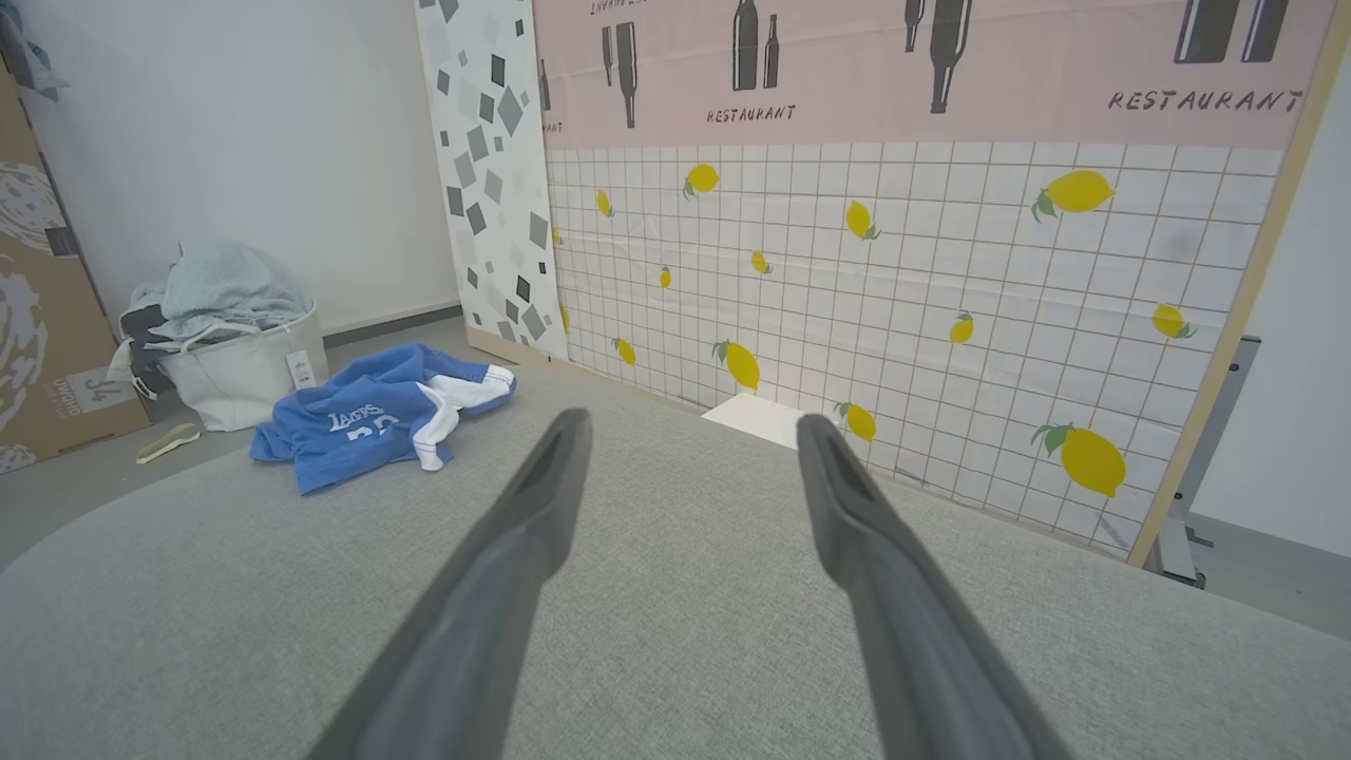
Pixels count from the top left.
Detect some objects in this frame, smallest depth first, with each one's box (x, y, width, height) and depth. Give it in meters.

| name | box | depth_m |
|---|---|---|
| blue shirt | [250, 344, 266, 151] | 0.440 |
| lemon print partition panel | [534, 0, 800, 557] | 0.713 |
| light blue denim clothing | [133, 241, 180, 101] | 1.189 |
| white fabric basket | [159, 304, 170, 127] | 1.231 |

